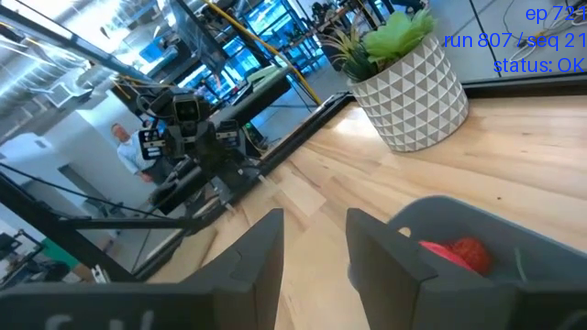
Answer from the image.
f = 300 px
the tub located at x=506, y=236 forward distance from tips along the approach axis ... 6.7 centimeters
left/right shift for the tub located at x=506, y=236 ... right by 12.8 centimeters
